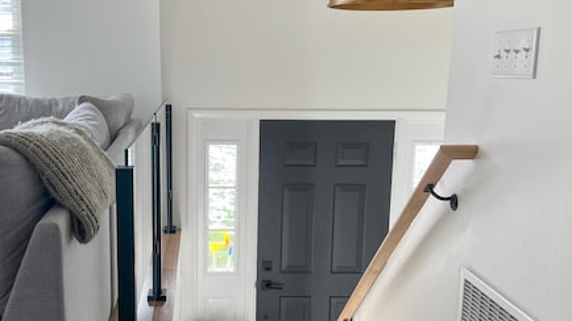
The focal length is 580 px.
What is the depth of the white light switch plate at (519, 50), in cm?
144.6
